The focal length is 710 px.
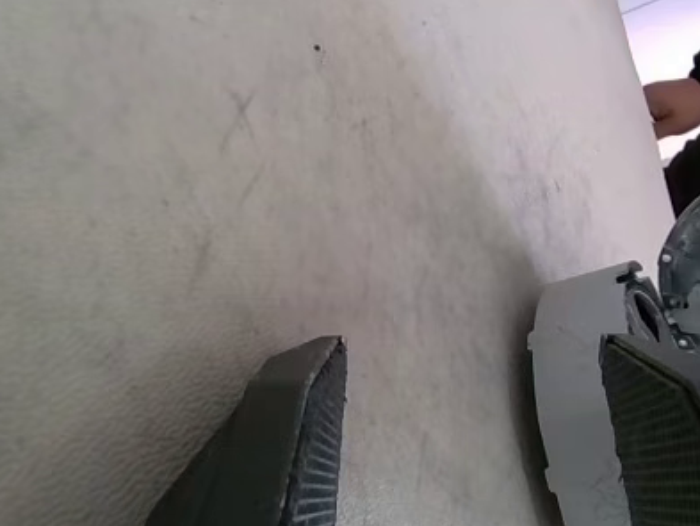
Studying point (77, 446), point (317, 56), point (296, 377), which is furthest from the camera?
point (317, 56)

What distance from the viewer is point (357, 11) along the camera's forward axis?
15.5cm

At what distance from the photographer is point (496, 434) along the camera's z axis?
6.05 inches

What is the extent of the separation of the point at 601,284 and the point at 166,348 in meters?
0.13

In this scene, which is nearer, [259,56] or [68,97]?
[68,97]

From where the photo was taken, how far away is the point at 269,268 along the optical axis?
0.343ft

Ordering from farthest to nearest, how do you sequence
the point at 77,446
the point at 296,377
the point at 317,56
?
the point at 317,56 > the point at 296,377 > the point at 77,446

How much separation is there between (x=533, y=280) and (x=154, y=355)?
137mm

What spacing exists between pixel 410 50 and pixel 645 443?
115mm

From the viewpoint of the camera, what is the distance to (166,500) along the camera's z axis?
0.08m

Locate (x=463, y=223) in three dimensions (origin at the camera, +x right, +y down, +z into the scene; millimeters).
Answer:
(28, -10, 171)

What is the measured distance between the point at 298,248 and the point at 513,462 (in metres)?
0.08

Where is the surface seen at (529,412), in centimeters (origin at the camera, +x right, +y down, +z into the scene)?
(4.6, 3.8, 17.4)

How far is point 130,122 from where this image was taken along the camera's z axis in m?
0.09

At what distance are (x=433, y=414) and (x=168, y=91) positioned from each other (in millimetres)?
75

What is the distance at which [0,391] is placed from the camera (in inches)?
2.73

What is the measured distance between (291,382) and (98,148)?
0.04m

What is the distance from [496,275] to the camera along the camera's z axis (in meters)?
0.18

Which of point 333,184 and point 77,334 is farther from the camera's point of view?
point 333,184

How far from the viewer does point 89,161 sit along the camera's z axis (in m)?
0.09

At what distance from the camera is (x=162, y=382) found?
0.269ft

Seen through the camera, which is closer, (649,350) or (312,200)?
(649,350)

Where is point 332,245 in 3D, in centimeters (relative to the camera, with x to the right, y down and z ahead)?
(-0.3, -0.3, 12.0)
